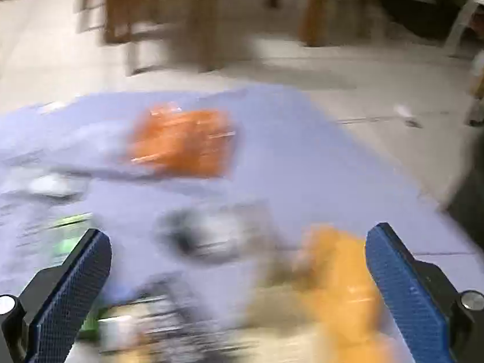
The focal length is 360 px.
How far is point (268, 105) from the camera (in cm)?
37.1
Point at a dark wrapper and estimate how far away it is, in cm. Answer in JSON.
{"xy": [160, 333], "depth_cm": 17.2}
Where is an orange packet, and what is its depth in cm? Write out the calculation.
Position in the image: (183, 140)
Endpoints: (131, 135), (231, 147)
Span in pixels = √((231 − 131)² + (147 − 135)²) = 101 px
Real span ≈ 8.7 cm
Distance from the camera = focal length × real span ÷ span in pixels = 360 × 8.7 ÷ 101 = 31.0 cm
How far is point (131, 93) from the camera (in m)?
0.34
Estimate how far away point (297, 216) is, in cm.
26.4
